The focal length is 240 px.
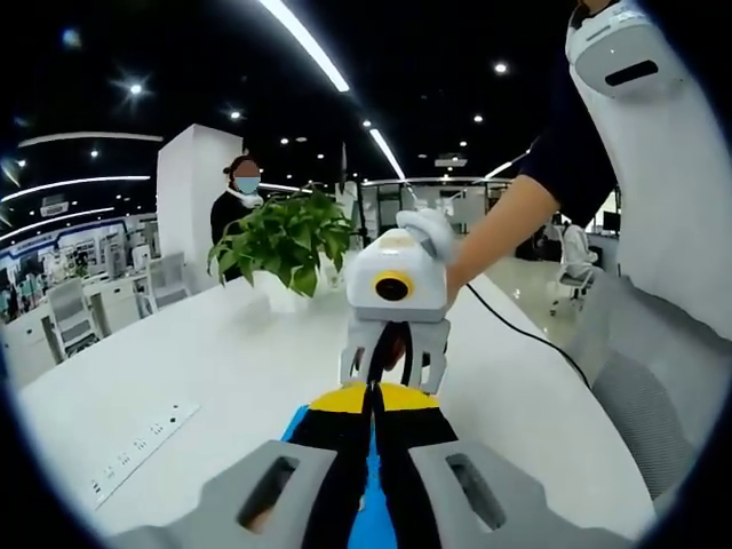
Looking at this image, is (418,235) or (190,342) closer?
(418,235)

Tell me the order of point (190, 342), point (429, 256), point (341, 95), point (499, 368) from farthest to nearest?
1. point (341, 95)
2. point (190, 342)
3. point (499, 368)
4. point (429, 256)

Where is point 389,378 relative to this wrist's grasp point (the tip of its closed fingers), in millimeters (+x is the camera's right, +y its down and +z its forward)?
(25, 99, 231)

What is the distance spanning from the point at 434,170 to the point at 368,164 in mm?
1586

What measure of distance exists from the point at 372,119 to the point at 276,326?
160.25 inches

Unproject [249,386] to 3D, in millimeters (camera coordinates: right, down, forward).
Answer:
(-194, 177, 322)

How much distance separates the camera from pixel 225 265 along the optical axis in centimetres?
48.7

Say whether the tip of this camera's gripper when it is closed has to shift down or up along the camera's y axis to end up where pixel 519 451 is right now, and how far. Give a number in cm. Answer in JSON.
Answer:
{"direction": "down", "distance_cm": 13.2}

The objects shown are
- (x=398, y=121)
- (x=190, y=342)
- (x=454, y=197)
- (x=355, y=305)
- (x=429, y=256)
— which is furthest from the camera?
(x=454, y=197)

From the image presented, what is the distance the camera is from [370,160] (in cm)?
518.5

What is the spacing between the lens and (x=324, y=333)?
0.510 meters

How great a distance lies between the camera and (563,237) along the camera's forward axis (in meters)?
1.850

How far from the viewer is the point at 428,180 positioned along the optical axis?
5342 millimetres

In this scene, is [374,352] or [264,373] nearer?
[374,352]

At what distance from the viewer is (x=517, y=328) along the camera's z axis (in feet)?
1.432

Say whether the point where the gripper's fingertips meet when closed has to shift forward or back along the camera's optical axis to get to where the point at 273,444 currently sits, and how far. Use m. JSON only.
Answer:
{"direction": "back", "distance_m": 0.062}

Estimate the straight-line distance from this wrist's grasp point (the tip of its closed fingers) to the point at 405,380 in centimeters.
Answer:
5.7

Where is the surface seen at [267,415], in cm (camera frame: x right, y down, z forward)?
(-13.9, 18.8, 26.3)

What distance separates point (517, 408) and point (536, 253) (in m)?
5.497

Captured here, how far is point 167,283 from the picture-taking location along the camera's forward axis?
5.917 feet

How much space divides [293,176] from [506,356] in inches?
216.72

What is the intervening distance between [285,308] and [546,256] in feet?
18.123

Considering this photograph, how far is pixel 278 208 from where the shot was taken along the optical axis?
1.974 feet

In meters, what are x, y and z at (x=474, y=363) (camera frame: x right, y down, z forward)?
(0.172, 0.146, 0.358)

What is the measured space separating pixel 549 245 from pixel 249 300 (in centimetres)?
562.1

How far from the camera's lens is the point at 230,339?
48.0 cm

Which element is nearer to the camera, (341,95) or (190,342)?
(190,342)
